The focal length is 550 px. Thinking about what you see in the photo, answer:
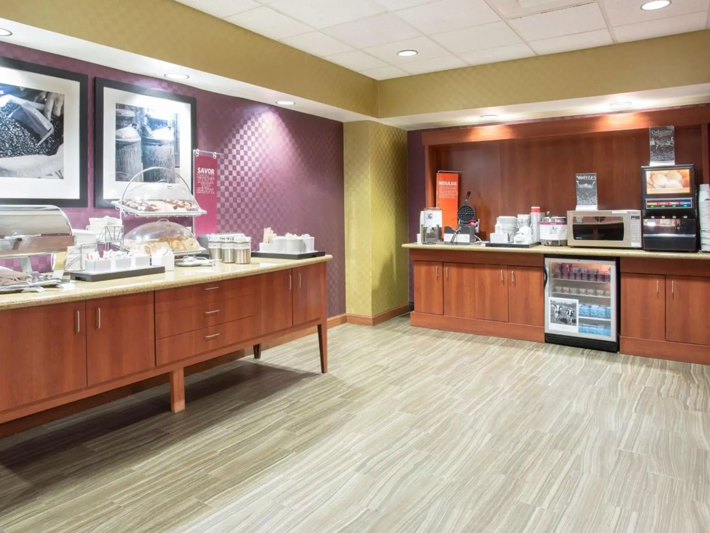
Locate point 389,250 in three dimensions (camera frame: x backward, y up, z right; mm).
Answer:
(-7152, 204, 435)

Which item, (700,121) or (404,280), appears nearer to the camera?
(700,121)

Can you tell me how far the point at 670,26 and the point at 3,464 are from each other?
5897mm

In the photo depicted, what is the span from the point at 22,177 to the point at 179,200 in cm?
111

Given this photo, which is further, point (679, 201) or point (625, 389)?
point (679, 201)

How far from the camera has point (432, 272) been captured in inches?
259

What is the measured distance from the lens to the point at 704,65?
16.5 feet

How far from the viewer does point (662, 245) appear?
5.34 m

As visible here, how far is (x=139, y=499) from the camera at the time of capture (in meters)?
2.61

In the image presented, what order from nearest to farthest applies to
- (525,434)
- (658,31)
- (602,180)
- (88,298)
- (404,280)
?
1. (88,298)
2. (525,434)
3. (658,31)
4. (602,180)
5. (404,280)

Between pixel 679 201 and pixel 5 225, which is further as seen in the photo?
pixel 679 201

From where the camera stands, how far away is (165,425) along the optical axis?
11.6 ft

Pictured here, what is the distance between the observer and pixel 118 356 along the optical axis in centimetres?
305

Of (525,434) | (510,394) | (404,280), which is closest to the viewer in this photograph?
(525,434)

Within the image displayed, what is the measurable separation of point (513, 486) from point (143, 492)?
187 centimetres

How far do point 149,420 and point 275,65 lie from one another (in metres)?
3.22

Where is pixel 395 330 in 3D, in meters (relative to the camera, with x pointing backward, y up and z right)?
(-6.48, -0.75, 0.46)

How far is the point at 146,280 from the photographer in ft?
10.9

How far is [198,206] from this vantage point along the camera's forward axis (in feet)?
14.1

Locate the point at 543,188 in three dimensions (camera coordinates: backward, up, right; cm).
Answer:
(-669, 91, 220)

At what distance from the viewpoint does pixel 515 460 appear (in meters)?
3.15

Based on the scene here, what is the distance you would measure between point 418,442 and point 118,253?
2239 millimetres

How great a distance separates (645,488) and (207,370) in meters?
3.38
